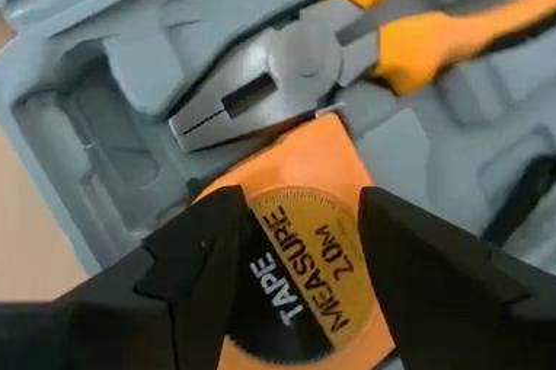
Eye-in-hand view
Drawing a vertical line through the orange tape measure at pixel (303, 254), how many of the orange-handled pliers at pixel (414, 47) and the orange tape measure at pixel (303, 254) lie strictly to its left in the picture: one or none?
=> none
Suppose the orange-handled pliers at pixel (414, 47) moved straight down the image without any sideways drift. Would it end up in the right half of the frame?
=> yes
With image rows numbered from the top starting at zero, is the row number of the orange-handled pliers at pixel (414, 47) larger than that of the orange tape measure at pixel (303, 254)?
=> no
